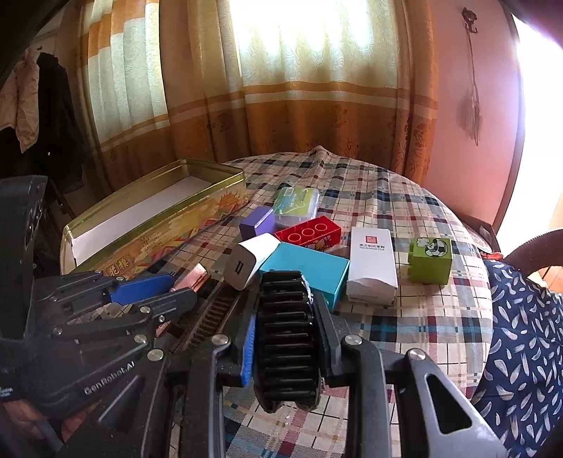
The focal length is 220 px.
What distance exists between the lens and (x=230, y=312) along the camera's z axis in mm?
163

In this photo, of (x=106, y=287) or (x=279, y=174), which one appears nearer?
(x=106, y=287)

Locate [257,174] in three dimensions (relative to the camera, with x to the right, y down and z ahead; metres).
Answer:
(-0.053, -0.135, 0.411)

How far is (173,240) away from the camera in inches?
9.36

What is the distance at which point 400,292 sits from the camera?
16.8cm

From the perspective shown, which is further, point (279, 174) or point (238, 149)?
point (238, 149)

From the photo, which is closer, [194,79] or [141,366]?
[141,366]

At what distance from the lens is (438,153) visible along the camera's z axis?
599 millimetres

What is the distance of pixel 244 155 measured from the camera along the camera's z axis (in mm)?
764

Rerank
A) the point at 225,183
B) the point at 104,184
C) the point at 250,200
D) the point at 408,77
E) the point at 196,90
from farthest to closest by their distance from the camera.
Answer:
the point at 104,184 > the point at 196,90 > the point at 408,77 > the point at 250,200 > the point at 225,183

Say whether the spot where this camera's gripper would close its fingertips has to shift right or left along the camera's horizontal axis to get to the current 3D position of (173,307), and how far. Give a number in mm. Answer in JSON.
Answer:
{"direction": "left", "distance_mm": 76}

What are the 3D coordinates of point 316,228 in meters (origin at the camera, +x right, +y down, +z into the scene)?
(0.035, -0.015, 0.226)

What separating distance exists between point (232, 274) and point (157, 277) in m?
0.064

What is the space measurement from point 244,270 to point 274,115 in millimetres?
676

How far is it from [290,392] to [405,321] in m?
0.116

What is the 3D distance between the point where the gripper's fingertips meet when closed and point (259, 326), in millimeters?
38

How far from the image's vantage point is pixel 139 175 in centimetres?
100.8

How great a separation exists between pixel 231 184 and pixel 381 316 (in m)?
0.239

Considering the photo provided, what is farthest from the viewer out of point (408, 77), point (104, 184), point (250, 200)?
point (104, 184)

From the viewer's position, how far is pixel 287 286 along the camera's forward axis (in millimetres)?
109

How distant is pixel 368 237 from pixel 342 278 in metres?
0.061

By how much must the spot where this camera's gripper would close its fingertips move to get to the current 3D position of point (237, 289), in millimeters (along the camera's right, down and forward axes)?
(-39, 2, 41)

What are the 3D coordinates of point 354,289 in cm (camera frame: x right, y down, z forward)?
(5.4, 3.6, 15.8)

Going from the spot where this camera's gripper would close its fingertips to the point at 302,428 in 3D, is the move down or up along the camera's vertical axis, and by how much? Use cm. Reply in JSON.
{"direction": "down", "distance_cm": 7.3}

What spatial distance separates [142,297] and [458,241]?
0.330 meters

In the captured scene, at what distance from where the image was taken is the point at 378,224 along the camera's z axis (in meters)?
0.251

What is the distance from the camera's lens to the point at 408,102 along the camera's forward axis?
1.457 ft
